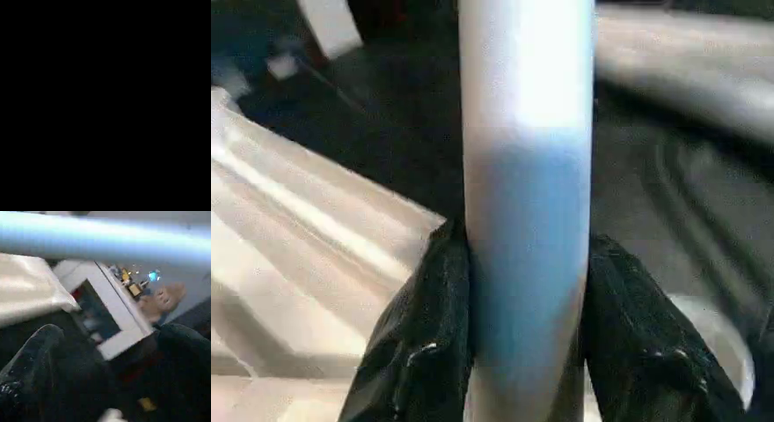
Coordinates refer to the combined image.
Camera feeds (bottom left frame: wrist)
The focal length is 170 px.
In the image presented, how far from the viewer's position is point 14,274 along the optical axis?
39.3cm

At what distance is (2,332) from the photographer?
0.974 feet

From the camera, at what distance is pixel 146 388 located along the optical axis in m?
0.62

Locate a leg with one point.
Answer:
(92, 239)

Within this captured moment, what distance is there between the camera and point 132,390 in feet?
2.06

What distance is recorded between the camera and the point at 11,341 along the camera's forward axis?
302mm
